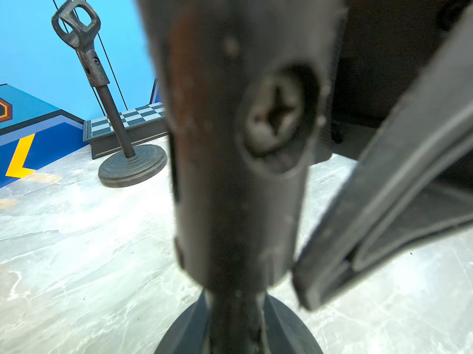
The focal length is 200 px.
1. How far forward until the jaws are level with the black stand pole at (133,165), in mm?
Roughly 235 millimetres.
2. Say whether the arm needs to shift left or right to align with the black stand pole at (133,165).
Left.
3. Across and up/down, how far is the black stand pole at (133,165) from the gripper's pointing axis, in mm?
Left by 166 millimetres; down by 48 millimetres.
